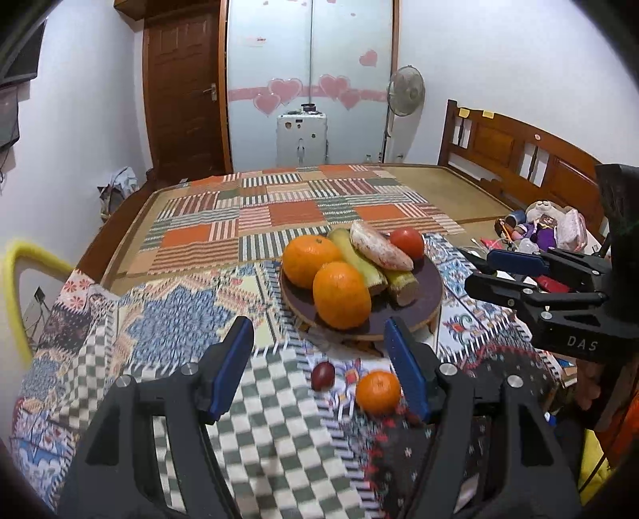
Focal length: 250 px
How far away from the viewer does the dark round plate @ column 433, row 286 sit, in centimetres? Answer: 27.2 centimetres
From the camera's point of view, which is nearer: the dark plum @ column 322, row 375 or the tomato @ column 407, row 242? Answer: The dark plum
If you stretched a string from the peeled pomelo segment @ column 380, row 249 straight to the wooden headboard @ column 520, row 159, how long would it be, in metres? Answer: 1.356 metres
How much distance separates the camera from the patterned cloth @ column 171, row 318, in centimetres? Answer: 25.1 centimetres
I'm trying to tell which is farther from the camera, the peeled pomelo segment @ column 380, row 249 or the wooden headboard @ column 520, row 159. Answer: The wooden headboard
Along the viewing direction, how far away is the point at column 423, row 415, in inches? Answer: 2.2 inches
